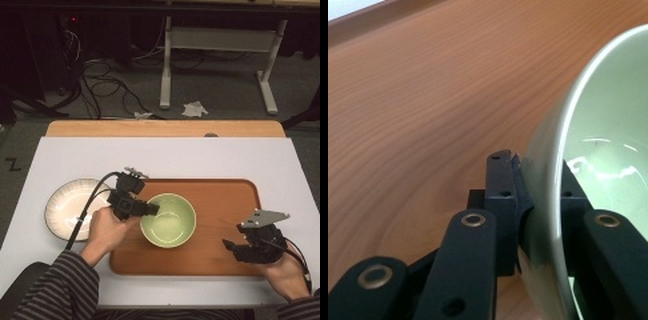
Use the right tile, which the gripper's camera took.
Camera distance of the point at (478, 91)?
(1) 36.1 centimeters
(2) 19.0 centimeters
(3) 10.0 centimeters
2
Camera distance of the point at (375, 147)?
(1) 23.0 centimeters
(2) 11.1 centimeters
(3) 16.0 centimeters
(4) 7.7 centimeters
3
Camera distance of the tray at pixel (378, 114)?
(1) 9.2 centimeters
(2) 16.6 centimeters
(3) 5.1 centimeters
2
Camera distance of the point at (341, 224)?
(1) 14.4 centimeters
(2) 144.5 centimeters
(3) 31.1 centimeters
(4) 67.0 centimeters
1
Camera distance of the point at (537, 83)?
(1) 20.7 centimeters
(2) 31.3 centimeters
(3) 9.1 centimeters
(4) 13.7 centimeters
1
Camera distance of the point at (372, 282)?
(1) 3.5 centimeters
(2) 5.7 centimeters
2
